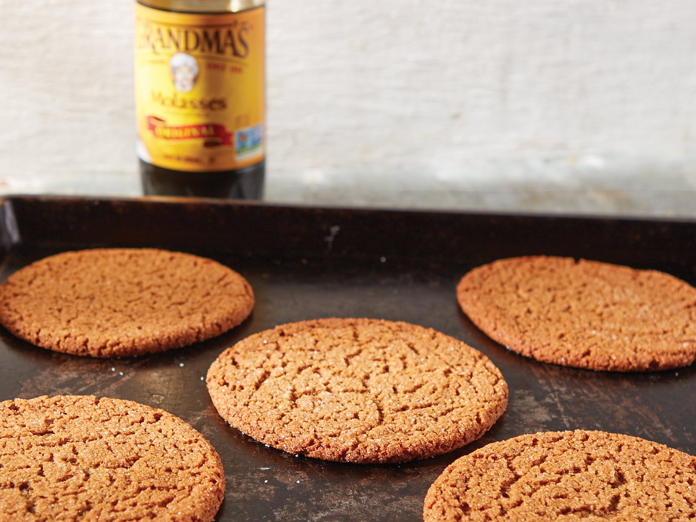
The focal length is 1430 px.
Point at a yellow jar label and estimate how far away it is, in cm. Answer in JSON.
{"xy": [199, 88], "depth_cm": 69.9}
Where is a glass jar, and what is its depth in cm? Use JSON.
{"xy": [200, 51], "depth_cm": 69.0}
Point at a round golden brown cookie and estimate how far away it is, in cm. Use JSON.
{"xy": [57, 479], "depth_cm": 54.2}
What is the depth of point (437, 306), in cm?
67.0
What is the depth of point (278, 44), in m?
0.826
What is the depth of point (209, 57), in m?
0.691
